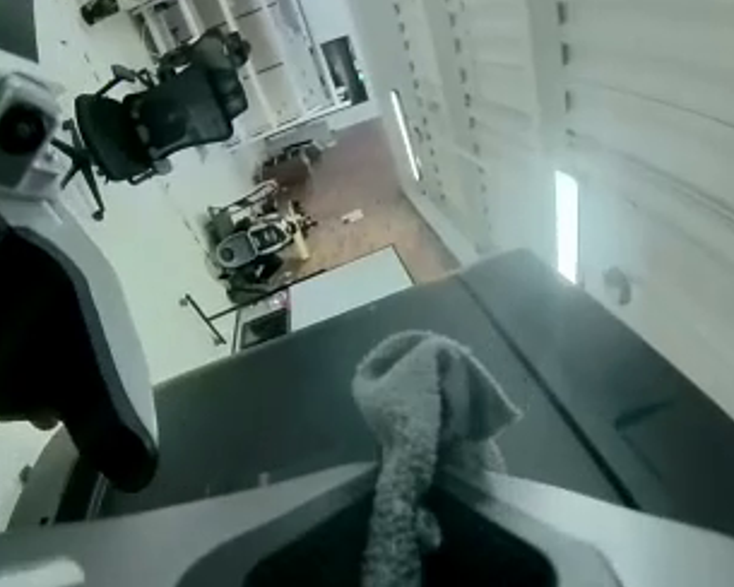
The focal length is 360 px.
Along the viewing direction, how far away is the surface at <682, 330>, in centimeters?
150.5
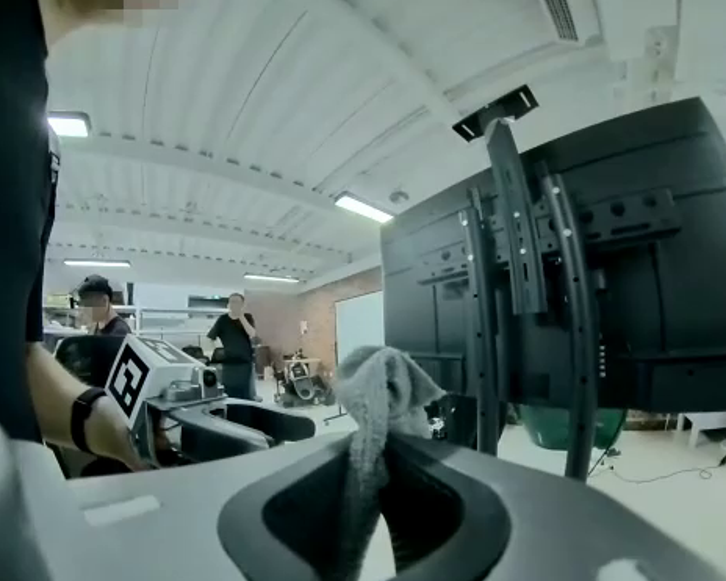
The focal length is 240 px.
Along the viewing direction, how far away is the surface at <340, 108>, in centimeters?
162.7
